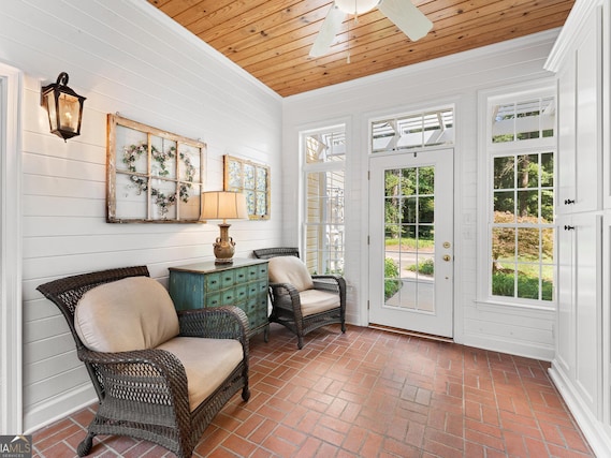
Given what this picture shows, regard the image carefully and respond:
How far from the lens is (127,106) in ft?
7.55

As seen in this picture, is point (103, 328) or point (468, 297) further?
point (468, 297)

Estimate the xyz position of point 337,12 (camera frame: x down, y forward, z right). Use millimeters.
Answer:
(-1478, 1975, 221)

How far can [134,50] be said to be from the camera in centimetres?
235

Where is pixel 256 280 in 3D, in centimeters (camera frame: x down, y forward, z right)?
(53, 301, -51)

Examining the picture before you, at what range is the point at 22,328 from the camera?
1757 mm

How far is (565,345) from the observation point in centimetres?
222

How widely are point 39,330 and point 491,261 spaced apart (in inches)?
152

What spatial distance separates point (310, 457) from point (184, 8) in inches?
133

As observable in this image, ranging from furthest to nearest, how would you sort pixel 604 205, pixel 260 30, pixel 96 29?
pixel 260 30, pixel 96 29, pixel 604 205

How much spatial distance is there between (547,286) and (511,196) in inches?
37.6

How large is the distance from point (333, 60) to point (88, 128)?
248 centimetres

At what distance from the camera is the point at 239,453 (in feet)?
5.38

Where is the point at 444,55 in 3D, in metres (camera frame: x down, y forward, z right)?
(-1.91, 3.17, 1.52)

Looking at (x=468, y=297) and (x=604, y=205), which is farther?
(x=468, y=297)

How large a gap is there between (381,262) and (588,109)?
7.52 feet

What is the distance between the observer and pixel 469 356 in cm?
284

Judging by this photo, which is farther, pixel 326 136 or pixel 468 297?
pixel 326 136

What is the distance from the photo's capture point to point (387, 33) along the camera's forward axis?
277cm

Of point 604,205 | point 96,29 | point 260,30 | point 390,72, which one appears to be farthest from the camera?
point 390,72

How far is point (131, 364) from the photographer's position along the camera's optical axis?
1511mm

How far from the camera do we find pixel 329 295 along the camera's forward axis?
11.2ft

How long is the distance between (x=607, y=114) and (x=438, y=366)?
221 centimetres
